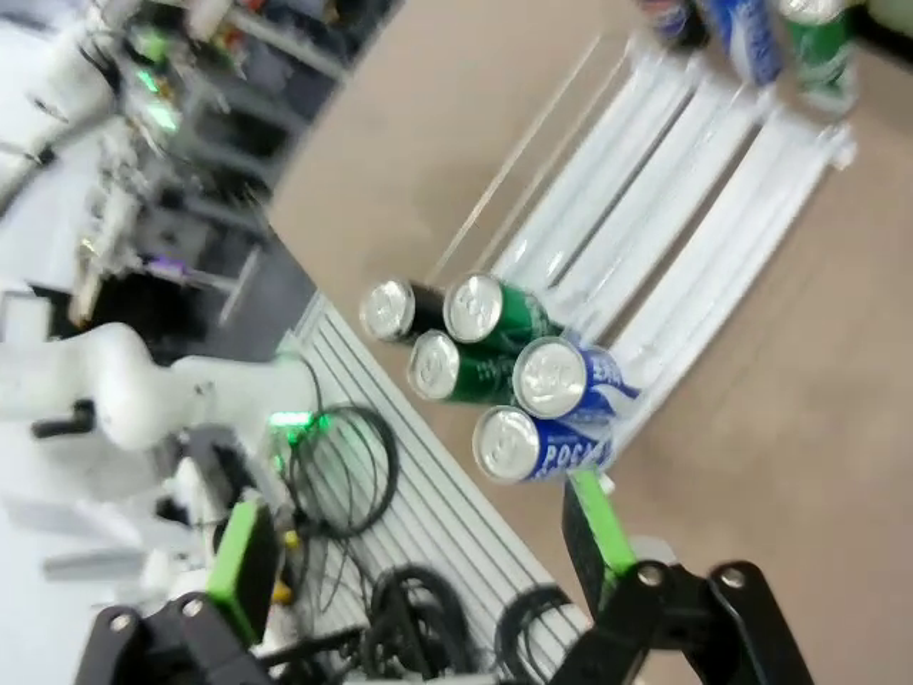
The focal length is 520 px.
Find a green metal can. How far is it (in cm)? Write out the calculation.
Location: (448, 371)
Opposite edges: (458, 402), (463, 345)
Size in pixels = sqrt((463 - 458)**2 + (402 - 345)**2) = 57 px
Actual size ~ 4.3 cm
Distance = focal length * actual size / size in pixels = 520 * 4.3 / 57 = 39.2 cm
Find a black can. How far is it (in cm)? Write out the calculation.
Location: (401, 310)
Opposite edges: (400, 341), (405, 281)
Size in pixels = sqrt((405 - 400)**2 + (341 - 281)**2) = 60 px
Actual size ~ 4.8 cm
Distance = focal length * actual size / size in pixels = 520 * 4.8 / 60 = 41.6 cm
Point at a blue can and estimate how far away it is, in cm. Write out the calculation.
Location: (565, 381)
Opposite edges: (572, 420), (580, 347)
Size in pixels = sqrt((580 - 572)**2 + (420 - 347)**2) = 73 px
Actual size ~ 4.7 cm
Distance = focal length * actual size / size in pixels = 520 * 4.7 / 73 = 33.5 cm
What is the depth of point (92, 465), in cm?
242.2
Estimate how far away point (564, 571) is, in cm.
44.9
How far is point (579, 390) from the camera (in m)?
0.315
